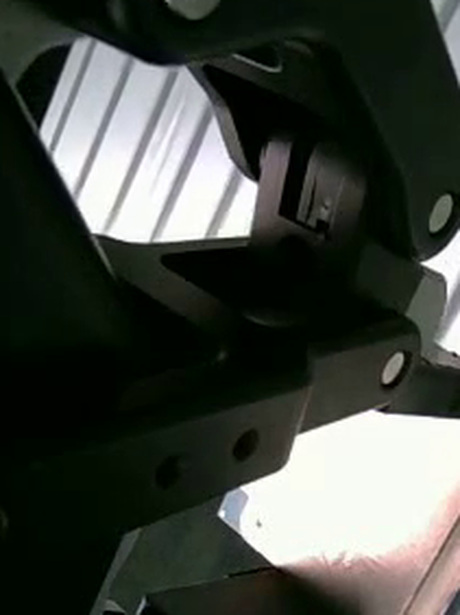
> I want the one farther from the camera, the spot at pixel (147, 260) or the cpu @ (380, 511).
The cpu @ (380, 511)
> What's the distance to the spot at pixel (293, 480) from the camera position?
6.0 inches
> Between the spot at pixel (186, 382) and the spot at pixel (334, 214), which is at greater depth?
The spot at pixel (334, 214)
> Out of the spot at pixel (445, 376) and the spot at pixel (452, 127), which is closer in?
The spot at pixel (452, 127)
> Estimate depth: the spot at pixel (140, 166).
22.2 inches
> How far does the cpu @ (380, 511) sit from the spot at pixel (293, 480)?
0.7 inches
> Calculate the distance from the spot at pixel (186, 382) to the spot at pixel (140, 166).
19.4 inches
